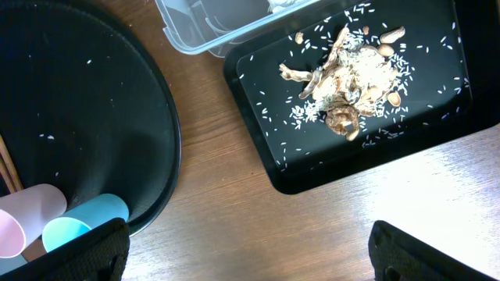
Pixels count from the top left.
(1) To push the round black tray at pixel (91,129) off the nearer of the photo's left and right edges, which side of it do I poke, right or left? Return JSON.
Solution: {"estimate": "right"}
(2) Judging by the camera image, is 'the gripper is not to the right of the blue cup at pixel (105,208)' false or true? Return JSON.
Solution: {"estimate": "false"}
